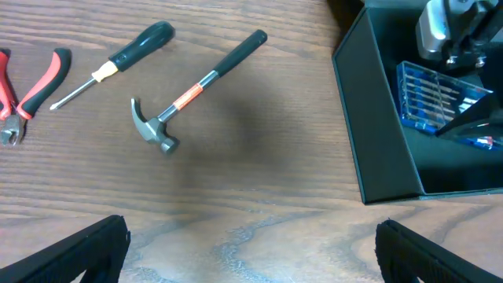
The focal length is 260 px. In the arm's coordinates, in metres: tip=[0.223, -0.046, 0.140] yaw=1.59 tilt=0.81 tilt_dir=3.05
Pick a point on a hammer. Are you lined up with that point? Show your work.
Hammer: at (151, 128)
Spot straight below the gripper: (232, 232)
Error right in the image ~ -0.083 m
Error up in the image ~ 0.095 m
Image right, in the arm's axes = (cos(yaw), sin(yaw)) = (cos(1.59), sin(1.59)) = (-0.019, 1.000)
Image up, in the arm's axes = (-sin(yaw), cos(yaw)) = (-1.000, -0.019)
Move = error right * image right + error up * image up = -0.083 * (-0.019, 1.000) + 0.095 * (-1.000, -0.019) = (-0.093, -0.085) m
Target = tip + move = (0.223, -0.046) + (-0.093, -0.085) = (0.130, -0.131) m
Length of the move = sqrt((-0.093)**2 + (-0.085)**2) = 0.126 m
Lined up (within 0.02 m)? 0.126 >= 0.02, so no
